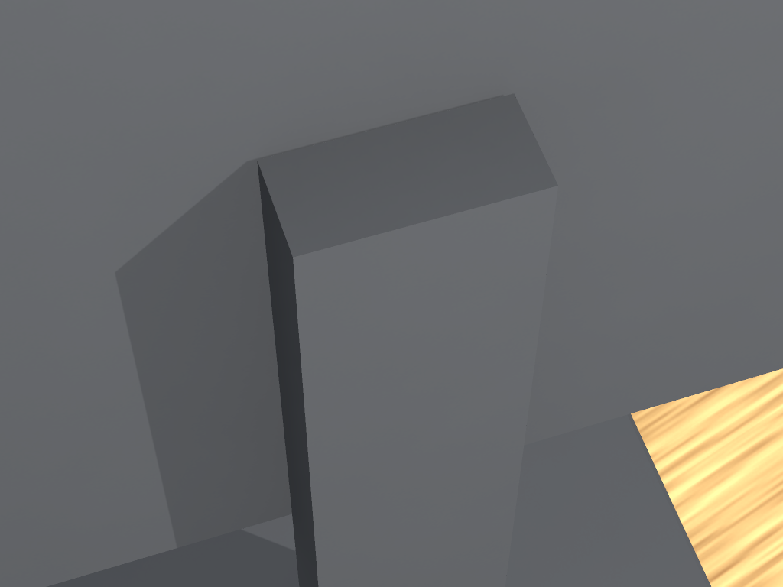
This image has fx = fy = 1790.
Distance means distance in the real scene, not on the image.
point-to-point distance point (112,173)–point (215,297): 5cm
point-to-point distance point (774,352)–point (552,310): 9cm
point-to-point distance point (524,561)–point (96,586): 14cm
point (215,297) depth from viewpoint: 40cm
